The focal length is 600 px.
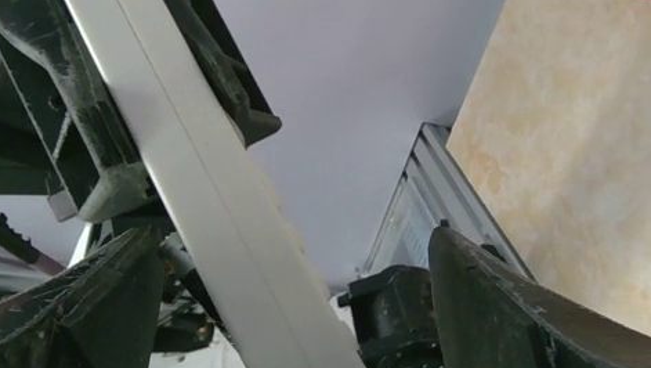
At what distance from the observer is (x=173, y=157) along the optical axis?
0.12m

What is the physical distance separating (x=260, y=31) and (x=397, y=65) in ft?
0.53

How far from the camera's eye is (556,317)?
9.0cm

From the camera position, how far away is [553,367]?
7.9 cm

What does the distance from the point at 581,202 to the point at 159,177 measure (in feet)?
1.36

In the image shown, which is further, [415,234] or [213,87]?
[415,234]

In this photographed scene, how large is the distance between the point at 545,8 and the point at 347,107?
0.820ft

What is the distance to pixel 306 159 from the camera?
28.85 inches

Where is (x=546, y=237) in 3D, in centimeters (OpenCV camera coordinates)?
(18.1, 4.3, 49.8)

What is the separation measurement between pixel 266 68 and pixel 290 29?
5.2 centimetres

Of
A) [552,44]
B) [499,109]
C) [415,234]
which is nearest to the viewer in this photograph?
[552,44]

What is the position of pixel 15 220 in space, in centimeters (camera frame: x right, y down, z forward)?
(-37.2, 4.4, 70.8)

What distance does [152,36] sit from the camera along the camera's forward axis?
0.12 meters

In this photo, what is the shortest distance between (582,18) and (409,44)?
0.22 meters

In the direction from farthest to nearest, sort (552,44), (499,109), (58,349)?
(499,109), (552,44), (58,349)

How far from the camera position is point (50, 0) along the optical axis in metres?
0.17

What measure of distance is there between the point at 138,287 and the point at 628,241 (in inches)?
15.02

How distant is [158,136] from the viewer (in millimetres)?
117

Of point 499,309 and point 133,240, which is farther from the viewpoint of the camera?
point 133,240

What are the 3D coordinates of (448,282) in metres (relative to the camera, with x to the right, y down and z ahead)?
(0.027, 0.021, 0.132)

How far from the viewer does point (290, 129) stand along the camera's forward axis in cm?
70.6

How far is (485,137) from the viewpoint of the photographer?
60.2 centimetres

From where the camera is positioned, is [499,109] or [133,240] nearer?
[133,240]
